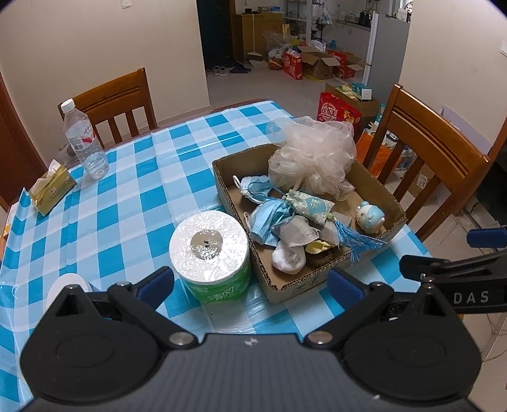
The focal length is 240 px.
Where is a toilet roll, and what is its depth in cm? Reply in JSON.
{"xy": [208, 246], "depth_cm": 27.3}
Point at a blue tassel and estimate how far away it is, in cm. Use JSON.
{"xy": [352, 239], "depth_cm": 31.2}
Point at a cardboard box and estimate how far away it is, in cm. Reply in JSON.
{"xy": [317, 63], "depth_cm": 250.0}
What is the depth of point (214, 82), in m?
2.679
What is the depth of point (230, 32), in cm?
298.2
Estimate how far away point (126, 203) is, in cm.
45.0
